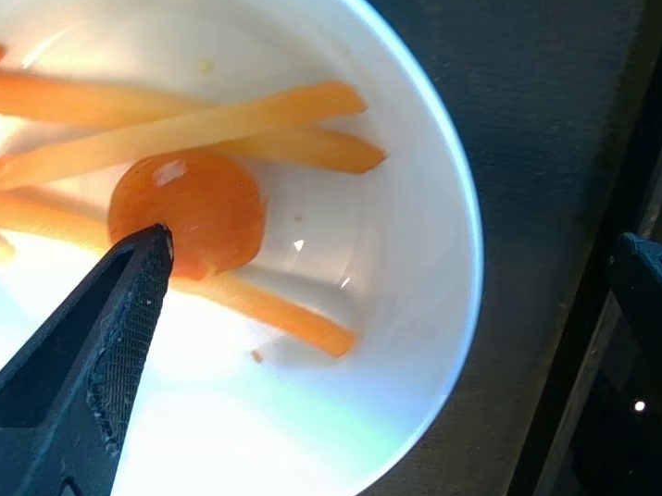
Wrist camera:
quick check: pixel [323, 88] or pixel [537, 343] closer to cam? Should be pixel [323, 88].
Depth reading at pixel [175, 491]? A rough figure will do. Looks like 125 mm.
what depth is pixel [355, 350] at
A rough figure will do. 134 mm or so.
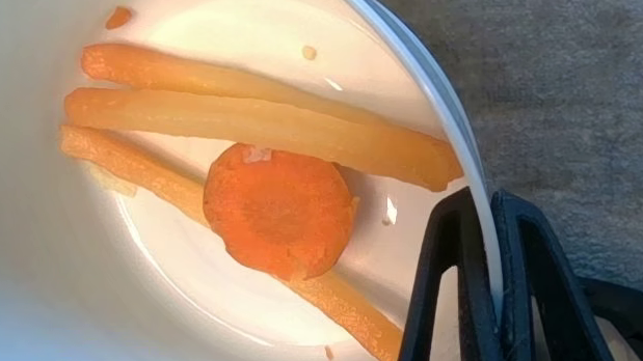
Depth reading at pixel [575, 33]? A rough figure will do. Looks like 722 mm.
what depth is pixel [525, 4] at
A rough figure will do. 737 mm or so.
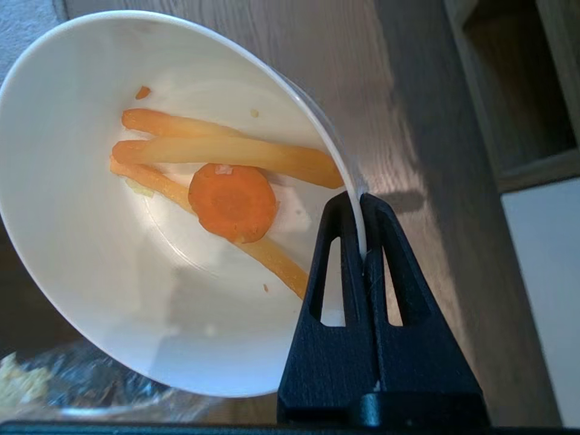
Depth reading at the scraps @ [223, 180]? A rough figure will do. Looks like 140 mm.
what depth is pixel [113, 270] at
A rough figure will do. 157 mm or so.
